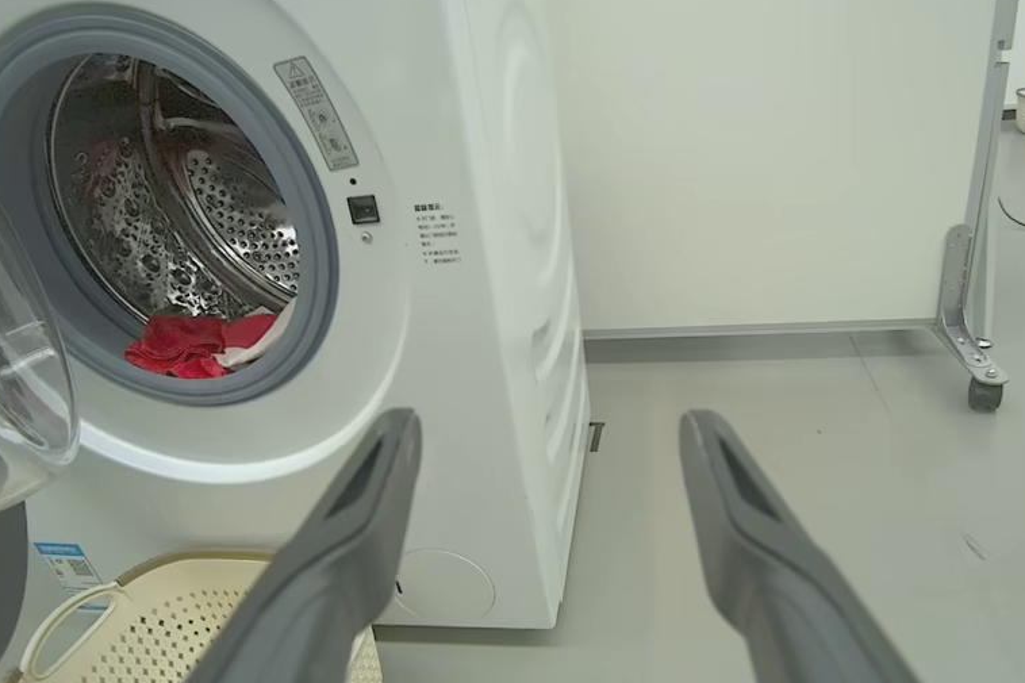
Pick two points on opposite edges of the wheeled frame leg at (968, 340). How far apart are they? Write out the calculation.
Actual size ≈ 25.6 cm
Endpoints: (946, 241), (985, 410)
Size in the image = √((985 - 946)² + (410 - 241)²) = 173 px
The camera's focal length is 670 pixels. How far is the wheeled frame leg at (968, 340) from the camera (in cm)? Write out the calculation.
Depth = focal length × actual size / size in the image = 670 × 25.6 / 173 = 99.1 cm
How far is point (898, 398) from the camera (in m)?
1.007
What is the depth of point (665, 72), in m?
0.911
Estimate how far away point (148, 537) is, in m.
0.685
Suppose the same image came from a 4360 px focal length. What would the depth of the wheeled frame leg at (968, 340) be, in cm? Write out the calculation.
Depth = focal length × actual size / size in the image = 4360 × 25.6 / 173 = 645.2 cm
